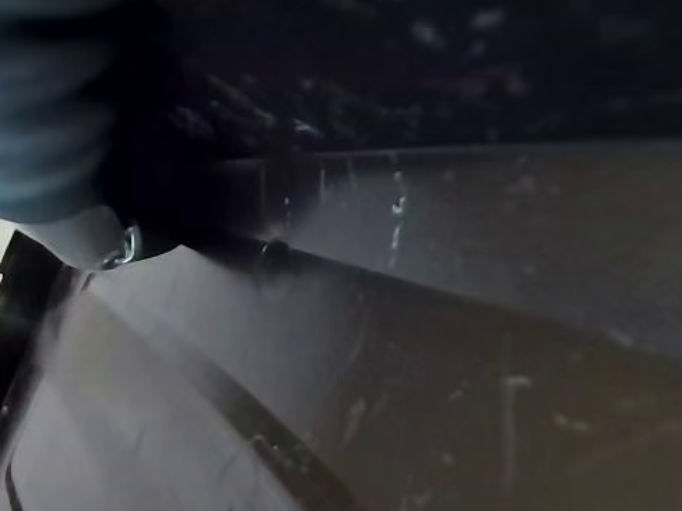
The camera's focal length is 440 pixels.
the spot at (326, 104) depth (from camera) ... 6.4 cm
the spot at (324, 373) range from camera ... 6.5 cm
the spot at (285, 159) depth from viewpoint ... 7.9 cm
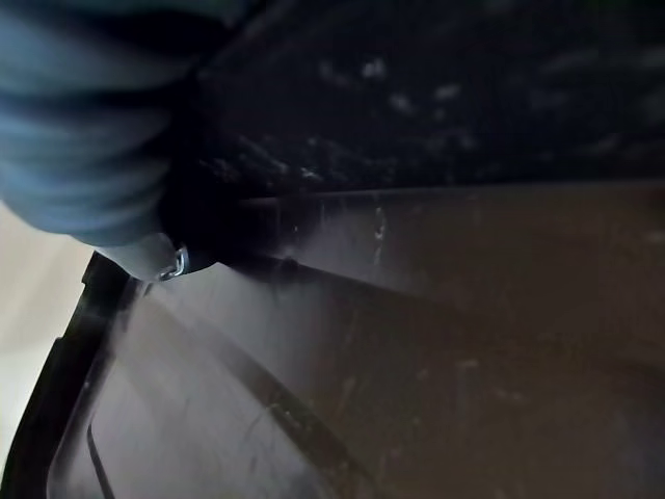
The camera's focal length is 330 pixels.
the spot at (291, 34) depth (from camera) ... 4.6 cm
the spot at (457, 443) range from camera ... 4.7 cm
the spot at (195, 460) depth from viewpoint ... 8.8 cm
